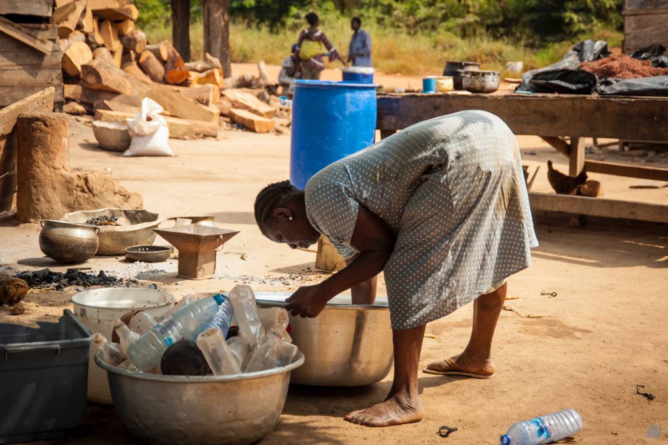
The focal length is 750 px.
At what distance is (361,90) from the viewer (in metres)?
6.21

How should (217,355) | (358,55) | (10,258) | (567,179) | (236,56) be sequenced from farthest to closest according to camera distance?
(236,56), (358,55), (567,179), (10,258), (217,355)

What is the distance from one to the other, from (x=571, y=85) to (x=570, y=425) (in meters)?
4.13

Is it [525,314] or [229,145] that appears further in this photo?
[229,145]

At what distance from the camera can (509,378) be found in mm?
3537

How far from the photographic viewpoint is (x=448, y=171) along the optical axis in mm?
2797

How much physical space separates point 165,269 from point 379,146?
9.24 ft

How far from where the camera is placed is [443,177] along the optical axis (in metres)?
2.80

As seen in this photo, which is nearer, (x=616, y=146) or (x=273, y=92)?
(x=616, y=146)

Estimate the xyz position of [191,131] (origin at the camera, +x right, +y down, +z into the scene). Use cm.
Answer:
(-230, -147, 1212)

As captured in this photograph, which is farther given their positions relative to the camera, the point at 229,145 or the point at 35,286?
the point at 229,145

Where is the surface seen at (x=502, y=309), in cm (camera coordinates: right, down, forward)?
(107, 55, 476)

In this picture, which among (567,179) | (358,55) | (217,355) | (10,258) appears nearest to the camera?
(217,355)

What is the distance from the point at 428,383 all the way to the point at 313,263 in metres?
2.29

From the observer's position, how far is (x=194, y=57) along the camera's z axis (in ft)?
78.0

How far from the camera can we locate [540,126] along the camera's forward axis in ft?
20.1

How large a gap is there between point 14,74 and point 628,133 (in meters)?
5.29

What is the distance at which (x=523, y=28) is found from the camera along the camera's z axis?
95.7 feet

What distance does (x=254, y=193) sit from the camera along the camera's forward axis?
8.38 metres

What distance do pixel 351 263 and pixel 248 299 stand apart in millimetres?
439

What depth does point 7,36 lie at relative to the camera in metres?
6.71

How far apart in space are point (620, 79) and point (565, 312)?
245cm

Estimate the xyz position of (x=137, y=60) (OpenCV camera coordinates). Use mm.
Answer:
(-3691, -3042, 14109)
